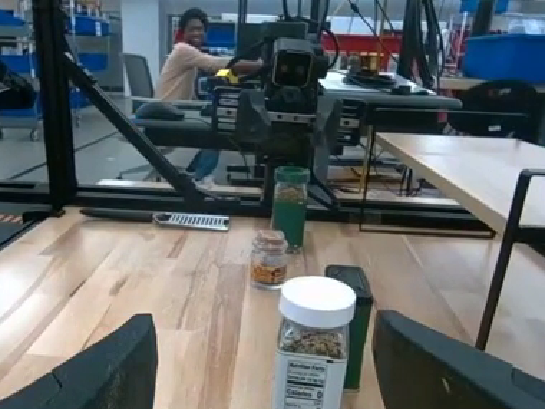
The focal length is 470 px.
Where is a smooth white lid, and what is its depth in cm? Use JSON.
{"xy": [317, 297], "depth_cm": 27.3}
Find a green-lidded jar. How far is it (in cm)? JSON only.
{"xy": [291, 175], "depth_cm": 57.5}
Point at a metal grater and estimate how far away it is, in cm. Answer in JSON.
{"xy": [215, 223], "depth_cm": 71.6}
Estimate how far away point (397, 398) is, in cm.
9.4
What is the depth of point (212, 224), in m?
0.707
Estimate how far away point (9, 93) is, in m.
0.804
